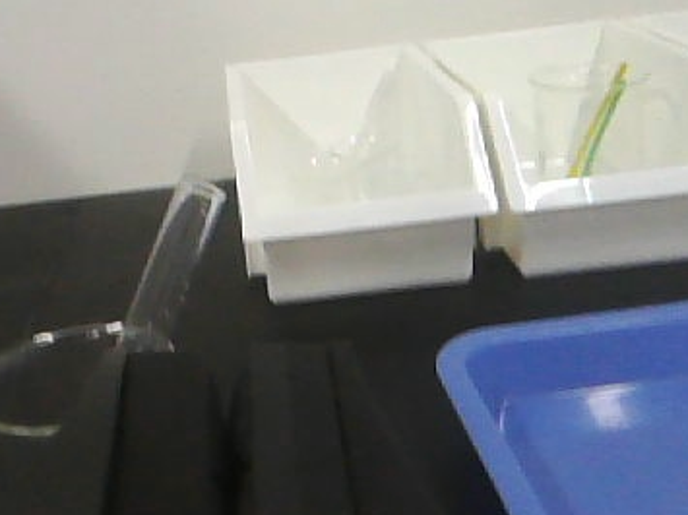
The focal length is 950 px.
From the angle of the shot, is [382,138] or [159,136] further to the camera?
[159,136]

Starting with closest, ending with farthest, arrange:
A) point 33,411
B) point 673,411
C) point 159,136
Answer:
1. point 33,411
2. point 673,411
3. point 159,136

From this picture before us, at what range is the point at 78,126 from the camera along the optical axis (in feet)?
2.673

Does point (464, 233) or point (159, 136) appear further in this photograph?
point (159, 136)

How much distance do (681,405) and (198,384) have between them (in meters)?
0.416

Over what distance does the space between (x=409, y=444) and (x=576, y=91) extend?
29.4 cm

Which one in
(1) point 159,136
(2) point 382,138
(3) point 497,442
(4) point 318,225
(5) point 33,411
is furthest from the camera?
(1) point 159,136

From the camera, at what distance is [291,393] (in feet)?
0.331

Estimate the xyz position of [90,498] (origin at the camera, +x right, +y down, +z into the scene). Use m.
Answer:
(-0.022, 0.021, 0.081)

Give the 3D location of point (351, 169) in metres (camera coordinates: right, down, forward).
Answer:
(0.005, -0.068, 0.745)

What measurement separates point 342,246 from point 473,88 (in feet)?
0.449

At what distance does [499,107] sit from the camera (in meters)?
0.597

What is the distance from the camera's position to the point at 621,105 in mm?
649

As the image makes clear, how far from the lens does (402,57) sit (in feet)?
2.488

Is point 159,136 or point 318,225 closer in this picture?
point 318,225

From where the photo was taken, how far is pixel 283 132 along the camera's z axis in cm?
75.7

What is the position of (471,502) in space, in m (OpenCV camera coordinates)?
(0.052, 0.103, 0.425)

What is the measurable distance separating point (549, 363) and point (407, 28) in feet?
1.359

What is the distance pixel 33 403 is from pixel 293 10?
1.680ft

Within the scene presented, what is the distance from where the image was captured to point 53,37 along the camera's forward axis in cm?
78.2

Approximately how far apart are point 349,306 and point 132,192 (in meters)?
0.314

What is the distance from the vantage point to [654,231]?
61.3 cm

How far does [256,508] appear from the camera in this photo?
0.084 metres
